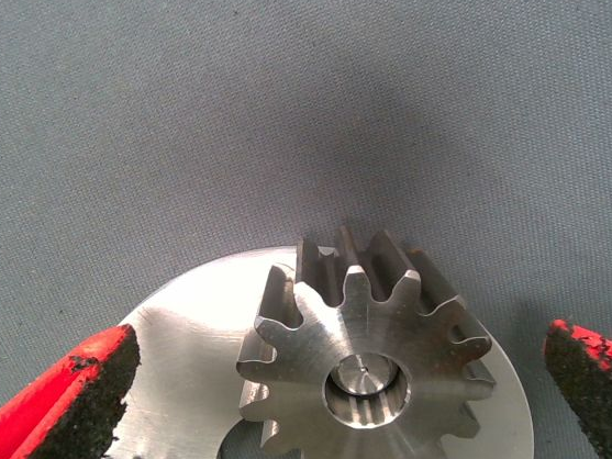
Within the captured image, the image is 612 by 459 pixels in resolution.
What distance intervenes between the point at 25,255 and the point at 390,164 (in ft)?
0.323

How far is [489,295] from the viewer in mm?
116

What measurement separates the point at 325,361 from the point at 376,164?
0.169 ft

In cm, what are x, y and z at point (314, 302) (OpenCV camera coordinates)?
(0.2, 1.3, 7.3)

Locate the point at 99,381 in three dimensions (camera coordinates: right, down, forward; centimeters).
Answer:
(-3.7, 2.7, 7.6)

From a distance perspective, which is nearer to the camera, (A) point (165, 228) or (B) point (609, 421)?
(B) point (609, 421)

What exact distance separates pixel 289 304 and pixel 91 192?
6.2 centimetres

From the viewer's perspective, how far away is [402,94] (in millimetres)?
102

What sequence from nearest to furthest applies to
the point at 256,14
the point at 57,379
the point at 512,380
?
the point at 57,379
the point at 256,14
the point at 512,380

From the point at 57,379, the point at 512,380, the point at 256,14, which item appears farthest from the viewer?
the point at 512,380

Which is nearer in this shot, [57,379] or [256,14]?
[57,379]

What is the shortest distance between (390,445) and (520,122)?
0.081 metres

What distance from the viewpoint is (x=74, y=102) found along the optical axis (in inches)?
3.96

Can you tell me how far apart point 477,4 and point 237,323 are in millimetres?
97

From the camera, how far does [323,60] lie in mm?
99

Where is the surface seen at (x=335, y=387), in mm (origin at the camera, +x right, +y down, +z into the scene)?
(6, 32, 85)

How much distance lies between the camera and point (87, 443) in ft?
0.238

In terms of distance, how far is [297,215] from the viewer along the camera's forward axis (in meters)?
0.109

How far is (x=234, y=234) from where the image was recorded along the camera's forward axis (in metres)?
0.110

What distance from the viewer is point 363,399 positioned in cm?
8.5

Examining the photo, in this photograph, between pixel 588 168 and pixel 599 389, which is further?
pixel 588 168

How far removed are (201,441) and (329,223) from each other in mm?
71

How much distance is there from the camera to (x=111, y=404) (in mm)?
81
